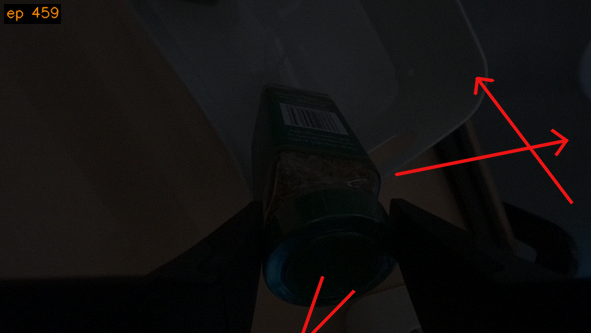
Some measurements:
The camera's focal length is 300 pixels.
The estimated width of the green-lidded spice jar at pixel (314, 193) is 4.2 cm.
